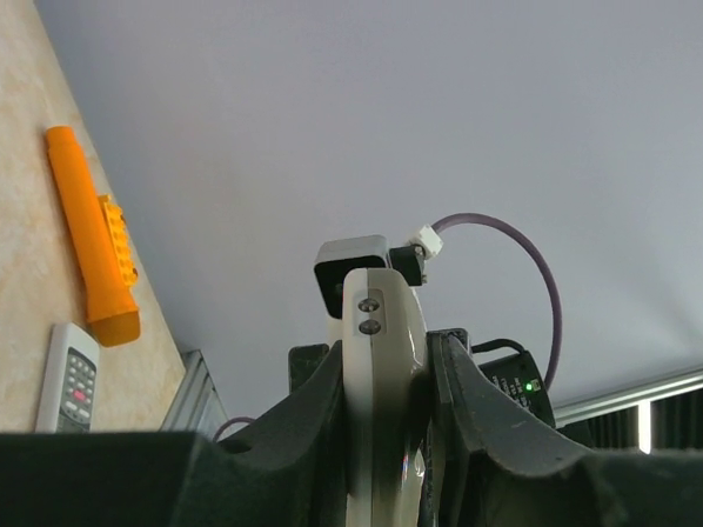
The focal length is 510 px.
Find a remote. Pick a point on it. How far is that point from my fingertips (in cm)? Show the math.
Where the fingertips would meet: pixel (399, 348), depth: about 14.9 cm
Remote: pixel (64, 405), depth: about 42.8 cm
Forward = object depth - fingertip depth = 42.8 - 14.9 = 27.9 cm
Right of the fingertips: about -28.6 cm
Down from the fingertips: about 8.5 cm
Straight-line distance = sqrt(forward^2 + right^2 + down^2) = sqrt(27.9^2 + (-28.6)^2 + 8.5^2) = 40.8 cm
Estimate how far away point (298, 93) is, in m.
0.697
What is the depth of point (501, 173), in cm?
77.9
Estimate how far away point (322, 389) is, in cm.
10.6
